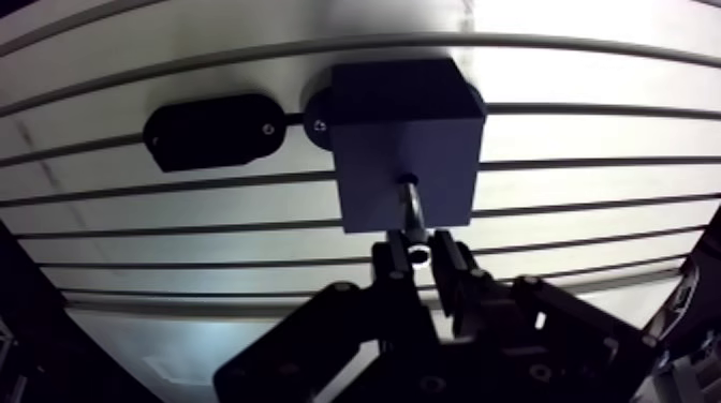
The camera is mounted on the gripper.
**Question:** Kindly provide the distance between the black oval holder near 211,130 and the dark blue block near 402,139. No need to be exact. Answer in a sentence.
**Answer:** From the black oval holder near 211,130 to the dark blue block near 402,139 it is 13 cm.

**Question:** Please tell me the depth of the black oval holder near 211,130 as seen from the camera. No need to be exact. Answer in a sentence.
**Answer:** From the viewpoint of this photo, the black oval holder near 211,130 is 26 cm away.

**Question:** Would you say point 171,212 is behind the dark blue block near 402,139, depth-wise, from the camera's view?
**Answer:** yes

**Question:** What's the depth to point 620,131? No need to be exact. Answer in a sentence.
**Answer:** The depth of point 620,131 is 26 cm.

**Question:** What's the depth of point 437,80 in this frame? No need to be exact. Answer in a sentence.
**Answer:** Along the camera's viewing axis, point 437,80 is 21 cm out.

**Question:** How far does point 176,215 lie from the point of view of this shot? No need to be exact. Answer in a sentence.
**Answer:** The range from the camera to point 176,215 is 33 cm.

